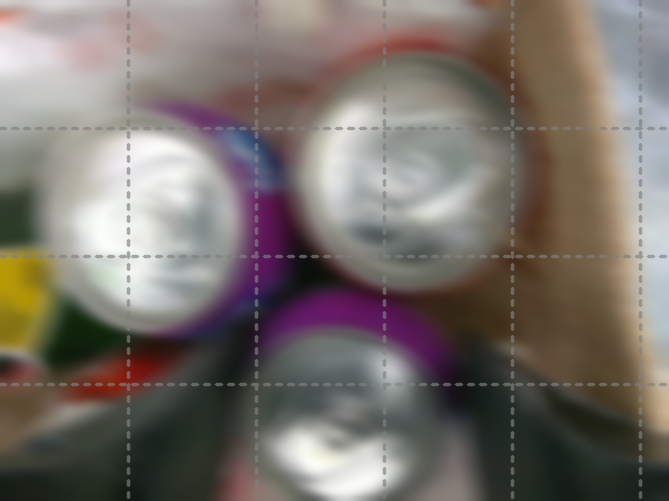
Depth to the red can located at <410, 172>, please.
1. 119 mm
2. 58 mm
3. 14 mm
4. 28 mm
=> 1
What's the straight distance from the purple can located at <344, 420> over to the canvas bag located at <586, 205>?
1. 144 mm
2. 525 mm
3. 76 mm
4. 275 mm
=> 3
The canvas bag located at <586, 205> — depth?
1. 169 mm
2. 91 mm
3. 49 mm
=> 2
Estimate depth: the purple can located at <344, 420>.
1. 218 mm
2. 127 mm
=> 2
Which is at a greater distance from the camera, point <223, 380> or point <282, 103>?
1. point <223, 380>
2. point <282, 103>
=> 2
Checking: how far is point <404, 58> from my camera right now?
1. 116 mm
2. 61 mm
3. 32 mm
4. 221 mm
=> 1
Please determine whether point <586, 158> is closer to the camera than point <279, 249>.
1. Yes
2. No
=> 1
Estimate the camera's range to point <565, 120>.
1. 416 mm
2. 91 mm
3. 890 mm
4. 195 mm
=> 2
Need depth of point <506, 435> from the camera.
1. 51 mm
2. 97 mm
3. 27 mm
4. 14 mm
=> 2
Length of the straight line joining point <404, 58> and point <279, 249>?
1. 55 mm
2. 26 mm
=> 1
